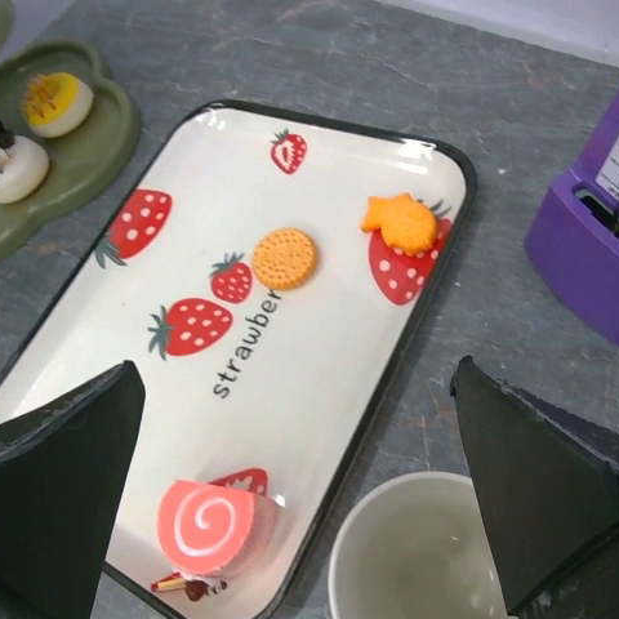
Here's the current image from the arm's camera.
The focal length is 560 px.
from the camera's view, the strawberry tray seen at (266, 364) is, relative to the orange pastry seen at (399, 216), on the left.
The round cookie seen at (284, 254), when compared with the orange pastry in the photo, sits on the left.
The round cookie is the target; the vertical direction the strawberry tray seen at (266, 364) needs to travel in the image is up.
The orange pastry is the target; the vertical direction the strawberry tray seen at (266, 364) needs to travel in the image is up.
